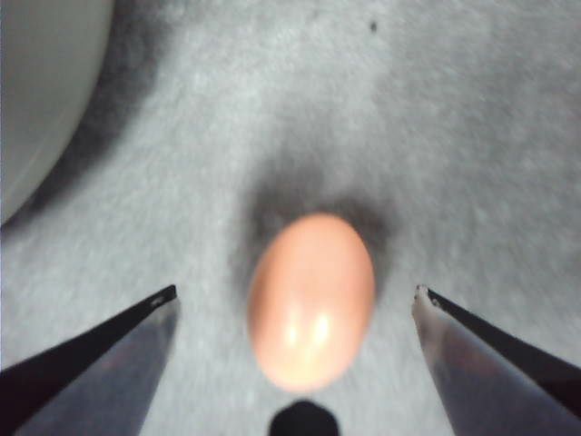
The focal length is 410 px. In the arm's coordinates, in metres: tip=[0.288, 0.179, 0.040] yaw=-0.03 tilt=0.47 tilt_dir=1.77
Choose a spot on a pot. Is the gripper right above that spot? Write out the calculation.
Pot: pixel (41, 91)
Spot straight below the gripper: (297, 295)
Gap right in the picture ≈ -0.080 m
Gap up in the picture ≈ 0.065 m
Picture right, in the arm's axes = (cos(yaw), sin(yaw)) = (cos(-0.03), sin(-0.03)) = (1.000, -0.030)
Picture up, in the arm's axes = (-sin(yaw), cos(yaw)) = (0.030, 1.000)
Move = gap right × picture right + gap up × picture up = -0.080 × (1.000, -0.030) + 0.065 × (0.030, 1.000) = (-0.078, 0.067) m
Target = tip + move = (0.288, 0.179) + (-0.078, 0.067) = (0.210, 0.246) m
Length of the move = √((-0.078)² + 0.067²) = 0.103 m
Lined up (within 0.02 m)? 0.103 ≥ 0.02, so no
